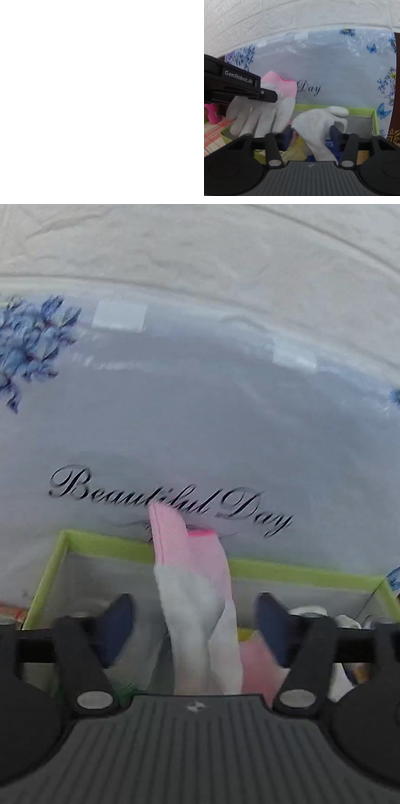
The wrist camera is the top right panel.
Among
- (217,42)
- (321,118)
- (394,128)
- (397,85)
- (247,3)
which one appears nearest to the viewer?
(321,118)

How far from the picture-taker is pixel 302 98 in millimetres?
282

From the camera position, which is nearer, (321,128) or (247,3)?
(321,128)

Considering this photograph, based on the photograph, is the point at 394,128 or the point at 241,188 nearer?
the point at 241,188

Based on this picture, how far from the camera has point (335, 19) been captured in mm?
212

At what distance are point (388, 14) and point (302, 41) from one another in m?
0.195

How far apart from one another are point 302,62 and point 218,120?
0.451 m

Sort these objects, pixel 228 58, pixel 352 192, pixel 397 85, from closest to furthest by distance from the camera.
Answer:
pixel 352 192
pixel 397 85
pixel 228 58

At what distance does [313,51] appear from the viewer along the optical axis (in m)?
0.233

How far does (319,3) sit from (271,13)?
12.8cm

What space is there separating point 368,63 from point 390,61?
0.046 metres

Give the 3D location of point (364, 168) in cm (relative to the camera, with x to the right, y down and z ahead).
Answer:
(3.0, 3.5, 4.7)

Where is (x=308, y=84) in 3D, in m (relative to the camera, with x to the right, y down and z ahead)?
(0.013, -0.030, 0.263)

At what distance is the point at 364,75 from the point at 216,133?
482 mm

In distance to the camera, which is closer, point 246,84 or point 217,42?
point 246,84

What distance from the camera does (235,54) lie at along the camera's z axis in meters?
0.328

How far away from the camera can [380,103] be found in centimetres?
21.3

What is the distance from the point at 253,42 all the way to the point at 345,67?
25.6 cm

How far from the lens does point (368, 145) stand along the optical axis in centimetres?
7.8

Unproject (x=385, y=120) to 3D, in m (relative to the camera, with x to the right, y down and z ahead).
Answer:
(0.179, 0.050, 0.219)

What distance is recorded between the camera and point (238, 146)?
0.249 ft

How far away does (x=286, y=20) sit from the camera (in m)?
0.253

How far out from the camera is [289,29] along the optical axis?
0.258 metres
